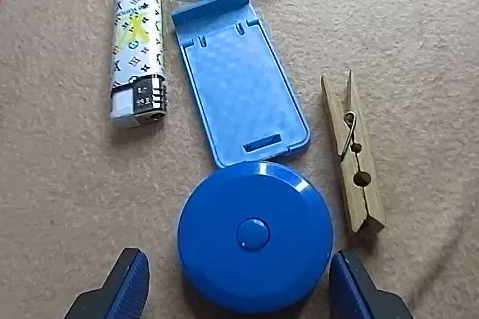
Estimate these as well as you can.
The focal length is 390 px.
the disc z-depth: 0.12 meters
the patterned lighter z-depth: 0.15 meters
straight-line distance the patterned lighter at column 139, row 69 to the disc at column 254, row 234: 0.08 meters
